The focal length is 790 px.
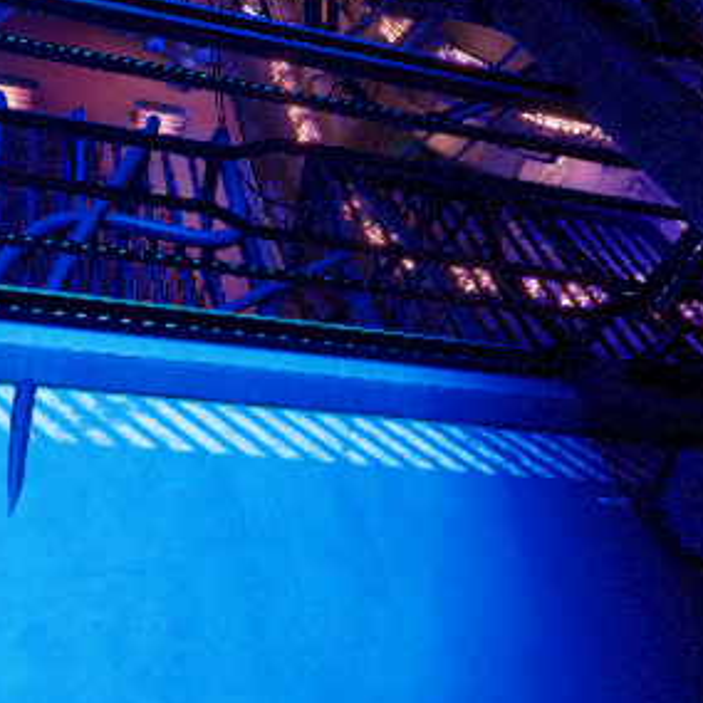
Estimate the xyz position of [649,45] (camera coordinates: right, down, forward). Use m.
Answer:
(1.33, -1.40, 4.18)

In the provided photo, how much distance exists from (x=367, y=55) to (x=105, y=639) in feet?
6.79

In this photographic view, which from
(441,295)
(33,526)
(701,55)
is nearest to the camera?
(33,526)

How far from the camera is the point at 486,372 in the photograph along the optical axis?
3885 mm

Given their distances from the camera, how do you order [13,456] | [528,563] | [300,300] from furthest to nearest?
[300,300] → [528,563] → [13,456]

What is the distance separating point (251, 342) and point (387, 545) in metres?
1.04

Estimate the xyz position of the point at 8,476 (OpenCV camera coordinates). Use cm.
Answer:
(-121, 44, 260)

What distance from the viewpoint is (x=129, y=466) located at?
2842 millimetres

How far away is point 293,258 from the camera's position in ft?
20.1

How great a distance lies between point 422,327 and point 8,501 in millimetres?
22830

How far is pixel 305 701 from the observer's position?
240cm

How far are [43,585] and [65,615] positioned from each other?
0.42 feet

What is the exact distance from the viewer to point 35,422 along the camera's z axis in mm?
2832

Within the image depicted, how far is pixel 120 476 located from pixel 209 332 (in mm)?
793

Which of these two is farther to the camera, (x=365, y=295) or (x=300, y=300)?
(x=300, y=300)

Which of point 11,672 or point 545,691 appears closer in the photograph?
point 11,672

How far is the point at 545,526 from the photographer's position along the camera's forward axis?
135 inches

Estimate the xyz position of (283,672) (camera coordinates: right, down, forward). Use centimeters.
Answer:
(-23, 103, 244)

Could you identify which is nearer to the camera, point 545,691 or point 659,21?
point 545,691

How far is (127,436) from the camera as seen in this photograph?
2949 mm

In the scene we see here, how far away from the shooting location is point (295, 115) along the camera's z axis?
27296 mm

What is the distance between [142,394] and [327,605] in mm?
1138

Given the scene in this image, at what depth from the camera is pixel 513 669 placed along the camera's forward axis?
2.80 meters
